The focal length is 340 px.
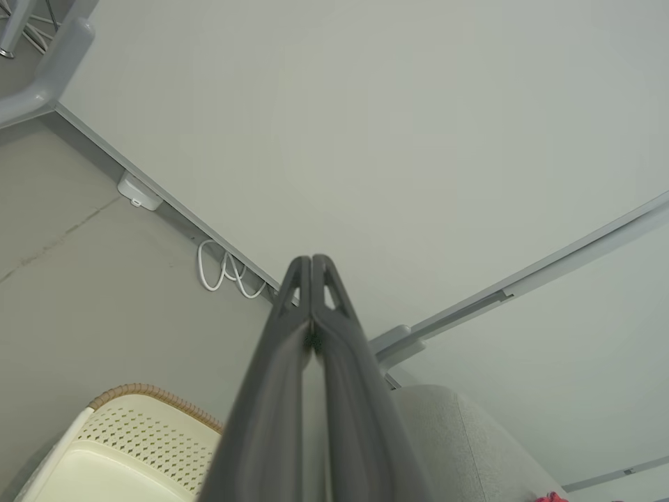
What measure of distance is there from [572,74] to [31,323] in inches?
37.43

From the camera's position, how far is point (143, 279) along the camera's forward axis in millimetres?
654

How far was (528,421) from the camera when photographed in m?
1.178

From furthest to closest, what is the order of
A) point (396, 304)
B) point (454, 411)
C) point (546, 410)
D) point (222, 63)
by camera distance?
point (546, 410), point (396, 304), point (454, 411), point (222, 63)

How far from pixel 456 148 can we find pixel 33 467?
80.5cm

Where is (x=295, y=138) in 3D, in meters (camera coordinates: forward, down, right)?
(0.650, -0.218, -0.074)

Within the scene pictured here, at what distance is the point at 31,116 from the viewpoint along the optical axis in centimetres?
56.7

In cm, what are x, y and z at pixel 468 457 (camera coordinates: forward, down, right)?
(56.6, 33.8, 22.0)

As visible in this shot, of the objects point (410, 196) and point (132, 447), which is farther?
point (410, 196)

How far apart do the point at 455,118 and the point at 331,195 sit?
0.279 metres

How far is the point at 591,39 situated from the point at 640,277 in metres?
0.582

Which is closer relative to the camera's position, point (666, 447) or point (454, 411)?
point (454, 411)

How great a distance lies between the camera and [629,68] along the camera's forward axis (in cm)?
56.6

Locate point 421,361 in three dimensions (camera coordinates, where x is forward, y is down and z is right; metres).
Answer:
(1.028, 0.328, 0.261)

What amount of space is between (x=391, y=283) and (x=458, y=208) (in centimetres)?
24.4

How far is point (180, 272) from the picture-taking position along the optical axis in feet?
2.412

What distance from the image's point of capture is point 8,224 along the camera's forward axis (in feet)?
1.662

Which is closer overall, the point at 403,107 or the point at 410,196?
the point at 403,107

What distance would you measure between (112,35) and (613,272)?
1162 millimetres

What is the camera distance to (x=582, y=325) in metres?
0.913

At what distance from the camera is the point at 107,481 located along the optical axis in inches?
16.95

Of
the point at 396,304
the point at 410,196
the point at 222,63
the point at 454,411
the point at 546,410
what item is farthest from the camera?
the point at 546,410

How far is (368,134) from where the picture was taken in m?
0.645
